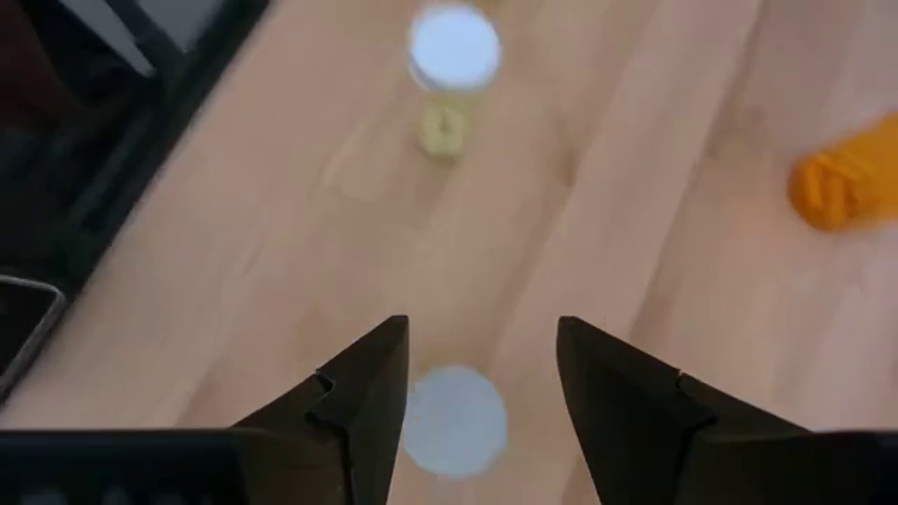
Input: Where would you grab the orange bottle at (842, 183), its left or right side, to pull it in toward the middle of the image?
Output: Left
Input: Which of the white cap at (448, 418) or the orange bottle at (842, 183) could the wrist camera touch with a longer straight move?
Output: The orange bottle
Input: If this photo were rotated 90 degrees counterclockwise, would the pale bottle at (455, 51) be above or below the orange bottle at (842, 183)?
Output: Below
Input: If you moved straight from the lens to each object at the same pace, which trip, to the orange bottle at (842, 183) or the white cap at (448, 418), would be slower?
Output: The orange bottle
